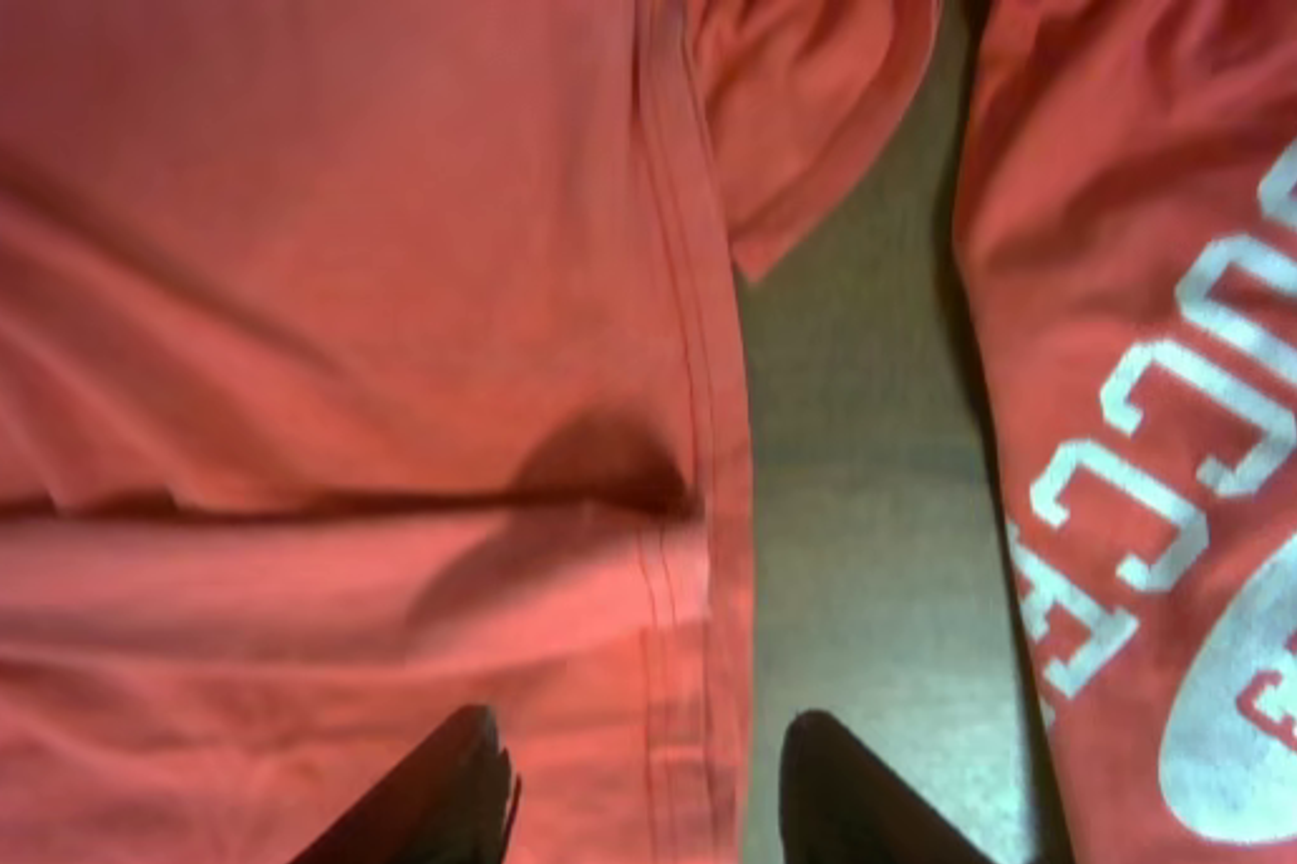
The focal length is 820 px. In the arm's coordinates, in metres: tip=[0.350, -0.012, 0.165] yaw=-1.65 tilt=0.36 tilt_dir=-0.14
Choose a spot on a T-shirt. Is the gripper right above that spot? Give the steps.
T-shirt: at (1187, 167)
Going straight down, the gripper lands at: (630, 525)
Offset right in the image ≈ 0.161 m
Offset up in the image ≈ 0.108 m
Image right, in the arm's axes = (cos(yaw), sin(yaw)) = (cos(-1.65), sin(-1.65)) = (-0.079, -0.997)
Image up, in the arm's axes = (-sin(yaw), cos(yaw)) = (0.997, -0.079)
Move = offset right × image right + offset up × image up = 0.161 × (-0.079, -0.997) + 0.108 × (0.997, -0.079) = (0.095, -0.169) m
Goal = tip + move = (0.350, -0.012) + (0.095, -0.169) = (0.445, -0.181) m
Length of the move = √(0.095² + (-0.169)²) = 0.194 m
Lined up (within 0.02 m)? 0.194 ≥ 0.02, so no
